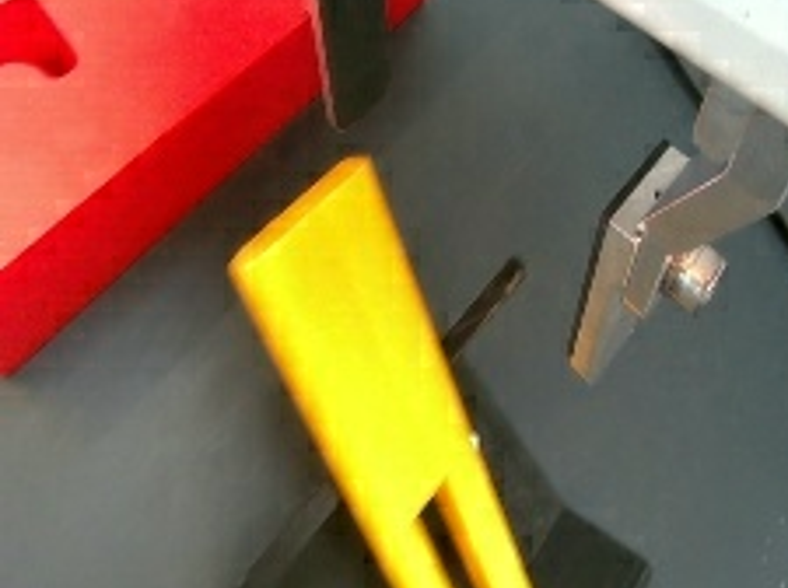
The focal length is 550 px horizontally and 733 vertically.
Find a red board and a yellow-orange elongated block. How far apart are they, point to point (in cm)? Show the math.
Red board: pixel (155, 29), depth ≈ 18.8 cm
Yellow-orange elongated block: pixel (330, 292), depth ≈ 13.7 cm
Offset across the image ≈ 10.0 cm
Depth offset = 18.8 − 13.7 = 5.1 cm
Straight-line distance = √(offset across the image² + depth offset²) = √(10.0² + 5.1²) = 11.2 cm
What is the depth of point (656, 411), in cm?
27.5
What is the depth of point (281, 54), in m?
0.210
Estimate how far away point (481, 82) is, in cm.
29.1
